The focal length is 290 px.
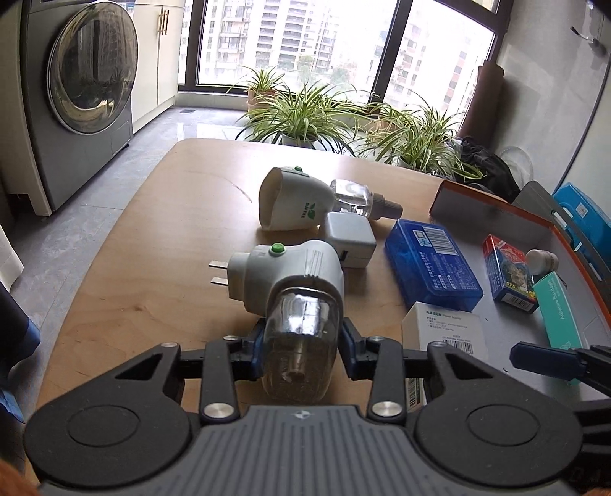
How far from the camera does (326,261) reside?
0.136 metres

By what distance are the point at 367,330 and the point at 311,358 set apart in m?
0.102

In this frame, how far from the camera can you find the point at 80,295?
162mm

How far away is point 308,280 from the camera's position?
11.9cm

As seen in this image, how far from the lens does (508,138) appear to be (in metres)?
1.186

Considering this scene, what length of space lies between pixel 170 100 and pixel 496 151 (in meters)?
2.061

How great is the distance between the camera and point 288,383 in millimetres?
107

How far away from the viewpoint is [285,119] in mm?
1033

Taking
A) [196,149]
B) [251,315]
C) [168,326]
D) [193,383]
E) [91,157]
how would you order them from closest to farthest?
[193,383]
[168,326]
[251,315]
[196,149]
[91,157]

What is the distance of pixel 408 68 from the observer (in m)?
1.421

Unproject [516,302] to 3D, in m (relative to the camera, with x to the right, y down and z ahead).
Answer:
(0.230, 0.049, 0.235)

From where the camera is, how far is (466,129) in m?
1.339

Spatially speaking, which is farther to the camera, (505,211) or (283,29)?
(283,29)

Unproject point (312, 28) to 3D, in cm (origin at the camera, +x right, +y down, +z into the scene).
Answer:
(6.0, -141.7, 131.1)

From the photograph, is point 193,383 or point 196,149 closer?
point 193,383

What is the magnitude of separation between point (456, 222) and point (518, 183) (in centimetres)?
128.1

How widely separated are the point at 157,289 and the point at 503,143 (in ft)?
5.860

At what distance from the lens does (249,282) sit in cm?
13.7

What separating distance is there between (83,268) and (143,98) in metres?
1.032

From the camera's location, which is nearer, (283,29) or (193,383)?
(193,383)

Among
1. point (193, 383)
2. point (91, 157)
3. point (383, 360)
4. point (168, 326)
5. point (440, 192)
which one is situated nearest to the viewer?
point (383, 360)

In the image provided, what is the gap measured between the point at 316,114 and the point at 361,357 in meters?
1.158

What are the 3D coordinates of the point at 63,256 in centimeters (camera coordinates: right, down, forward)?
(-68.7, -0.2, 59.1)
